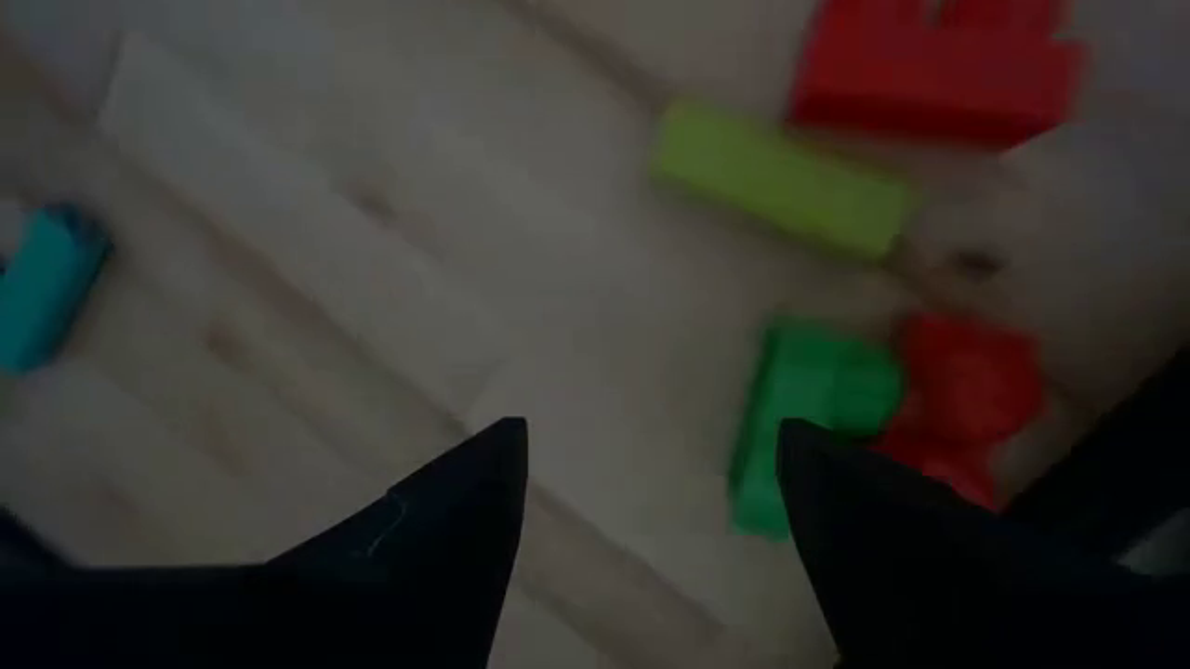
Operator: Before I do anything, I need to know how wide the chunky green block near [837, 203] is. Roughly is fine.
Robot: 22 mm
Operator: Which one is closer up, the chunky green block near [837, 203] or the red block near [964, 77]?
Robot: the red block
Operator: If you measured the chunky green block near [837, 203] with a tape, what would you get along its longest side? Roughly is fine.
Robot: 75 mm
